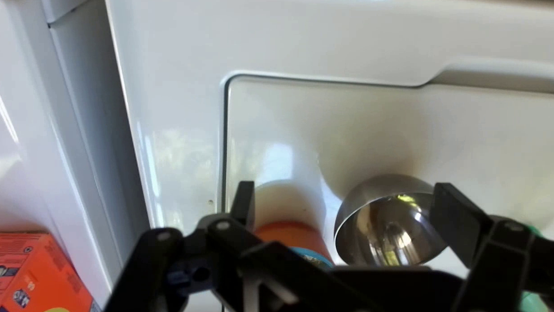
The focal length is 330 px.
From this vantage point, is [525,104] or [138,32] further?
[525,104]

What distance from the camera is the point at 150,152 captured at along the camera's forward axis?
0.322m

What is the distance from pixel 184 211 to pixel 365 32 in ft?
0.865

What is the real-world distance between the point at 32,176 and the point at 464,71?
428 millimetres

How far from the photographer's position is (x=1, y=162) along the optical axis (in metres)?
0.327

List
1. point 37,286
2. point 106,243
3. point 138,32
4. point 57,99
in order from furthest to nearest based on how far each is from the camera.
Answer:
1. point 106,243
2. point 37,286
3. point 57,99
4. point 138,32

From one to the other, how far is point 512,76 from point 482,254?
0.277 meters

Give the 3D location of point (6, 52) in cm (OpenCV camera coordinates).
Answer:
(-21.2, -8.2, 26.2)

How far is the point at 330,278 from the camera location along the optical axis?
82mm

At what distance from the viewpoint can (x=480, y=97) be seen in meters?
0.302

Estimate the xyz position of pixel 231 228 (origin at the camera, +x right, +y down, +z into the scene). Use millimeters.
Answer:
(-16, 25, 114)

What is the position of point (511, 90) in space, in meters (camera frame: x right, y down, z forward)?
(0.217, -0.060, 0.304)

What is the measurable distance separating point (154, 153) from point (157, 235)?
234 millimetres

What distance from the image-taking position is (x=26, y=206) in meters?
0.363

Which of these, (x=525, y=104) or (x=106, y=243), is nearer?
(x=525, y=104)

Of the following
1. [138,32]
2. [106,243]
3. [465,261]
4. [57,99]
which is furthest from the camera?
[106,243]

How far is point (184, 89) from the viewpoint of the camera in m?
0.285

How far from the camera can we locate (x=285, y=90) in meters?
0.290

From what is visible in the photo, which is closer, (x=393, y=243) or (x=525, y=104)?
(x=525, y=104)

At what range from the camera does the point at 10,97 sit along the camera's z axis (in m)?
0.285

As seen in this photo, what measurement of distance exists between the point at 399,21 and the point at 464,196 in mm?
177

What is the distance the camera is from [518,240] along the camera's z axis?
0.107 meters

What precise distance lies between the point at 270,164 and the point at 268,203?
5.6cm
